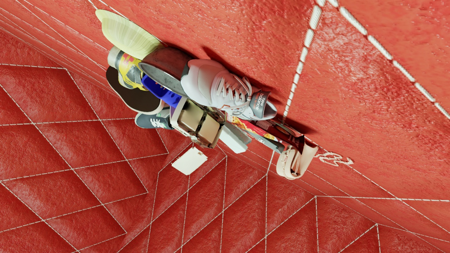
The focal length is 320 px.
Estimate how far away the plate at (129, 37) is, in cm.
74.0
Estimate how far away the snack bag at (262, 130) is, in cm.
81.2
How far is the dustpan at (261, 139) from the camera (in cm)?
102.7
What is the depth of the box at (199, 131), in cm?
82.9
